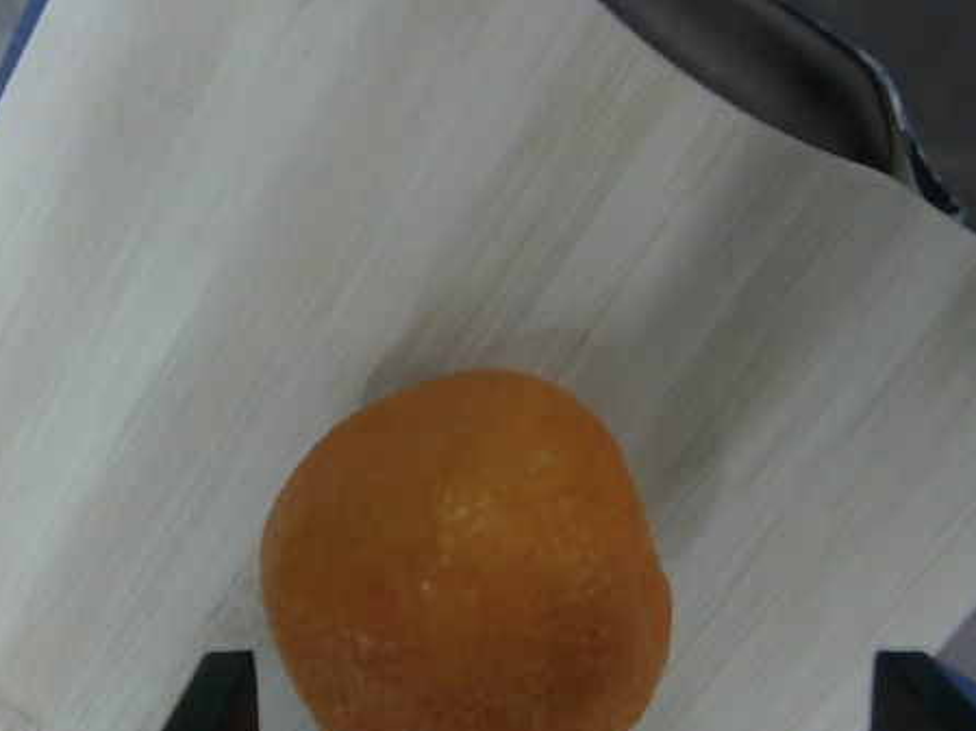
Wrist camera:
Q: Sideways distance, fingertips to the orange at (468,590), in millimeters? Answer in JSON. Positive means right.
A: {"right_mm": -14}
